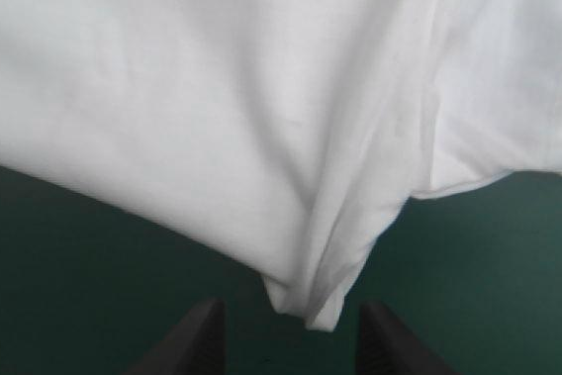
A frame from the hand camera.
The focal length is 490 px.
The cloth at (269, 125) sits 6.7 centimeters from the gripper's fingertips.
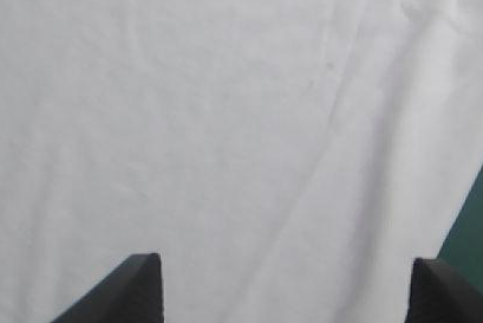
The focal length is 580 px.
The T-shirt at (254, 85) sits 21.3 centimeters from the gripper's fingertips.
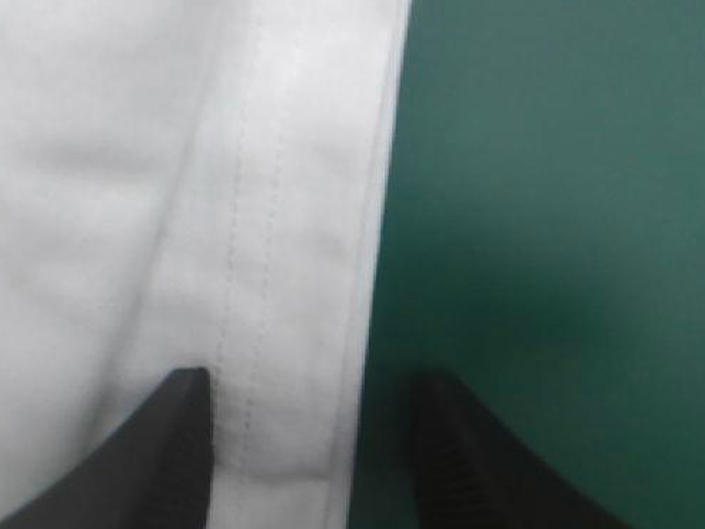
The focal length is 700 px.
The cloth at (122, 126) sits 5.9 centimeters from the gripper's fingertips.
